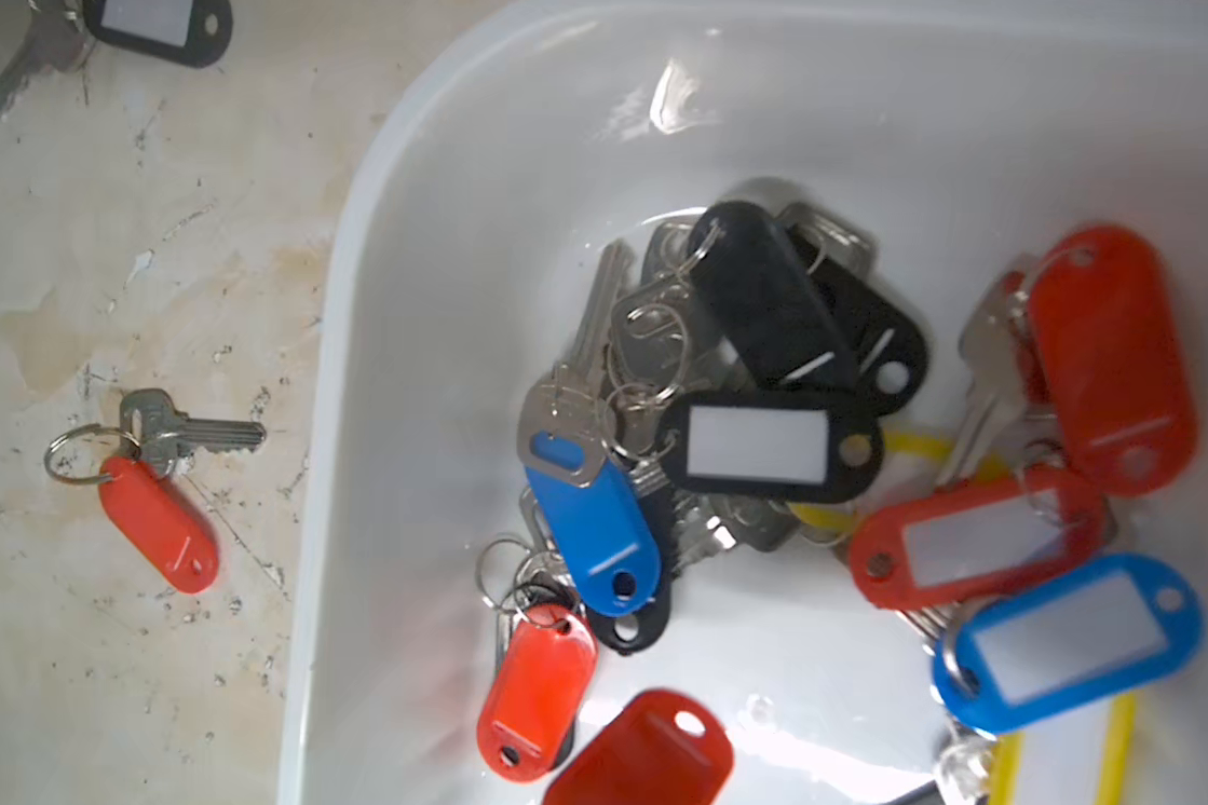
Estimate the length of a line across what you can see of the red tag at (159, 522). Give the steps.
Actual size ~ 4.7 cm
Endpoints: (104, 463), (213, 578)
Apparent size = sqrt((213 - 104)**2 + (578 - 463)**2) = 158 px
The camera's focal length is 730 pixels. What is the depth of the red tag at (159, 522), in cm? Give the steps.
Depth = focal length * actual size / apparent size = 730 * 4.7 / 158 = 21.7 cm
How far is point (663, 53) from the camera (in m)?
0.105
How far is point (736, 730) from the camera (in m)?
0.175
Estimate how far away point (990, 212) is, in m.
0.147
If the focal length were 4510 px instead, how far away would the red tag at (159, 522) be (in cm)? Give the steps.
Depth = focal length * actual size / apparent size = 4510 * 4.7 / 158 = 134.2 cm
